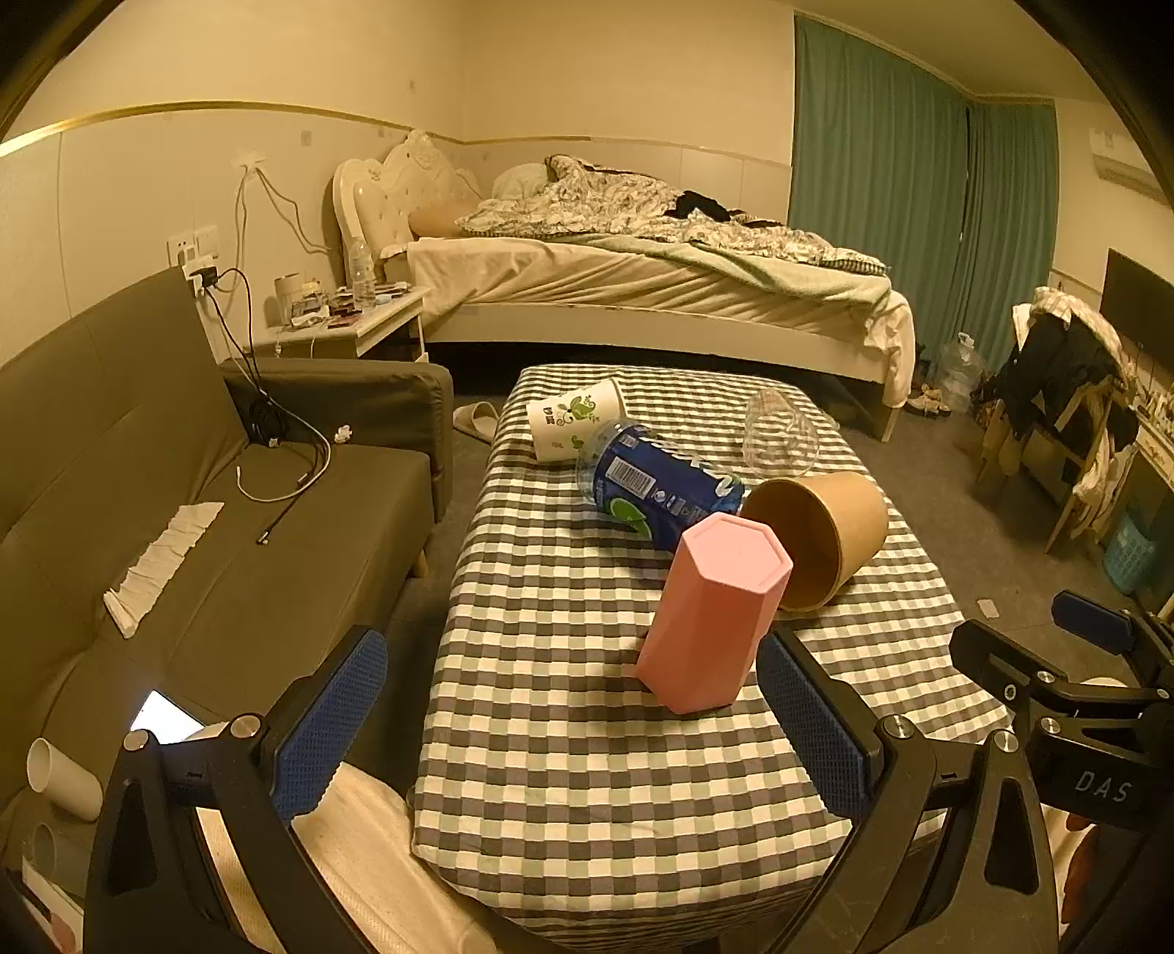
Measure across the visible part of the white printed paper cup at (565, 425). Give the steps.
Actual span ≈ 7.8 cm
Opposite edges: (533, 436), (623, 408)
Apparent span = √((623 − 533)² + (436 − 408)²) = 94 px
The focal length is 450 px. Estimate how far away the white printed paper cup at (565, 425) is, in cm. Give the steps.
Distance from the camera = focal length × actual span ÷ apparent span = 450 × 7.8 ÷ 94 = 37.3 cm
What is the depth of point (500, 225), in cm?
136.1
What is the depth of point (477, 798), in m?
0.182
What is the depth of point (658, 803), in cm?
18.1
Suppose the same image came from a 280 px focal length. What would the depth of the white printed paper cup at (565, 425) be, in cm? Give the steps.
Distance from the camera = focal length × actual span ÷ apparent span = 280 × 7.8 ÷ 94 = 23.2 cm
